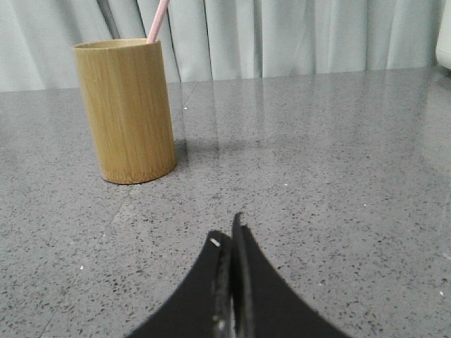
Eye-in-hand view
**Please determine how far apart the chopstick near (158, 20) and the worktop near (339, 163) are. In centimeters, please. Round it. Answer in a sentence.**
The straight-line distance between the chopstick near (158, 20) and the worktop near (339, 163) is 22 centimetres.

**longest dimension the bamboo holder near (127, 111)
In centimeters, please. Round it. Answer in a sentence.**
The real-world length of the bamboo holder near (127, 111) comes to approximately 15 centimetres.

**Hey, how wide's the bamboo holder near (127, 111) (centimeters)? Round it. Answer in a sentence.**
Side to side, the width of the bamboo holder near (127, 111) is about 8 centimetres.

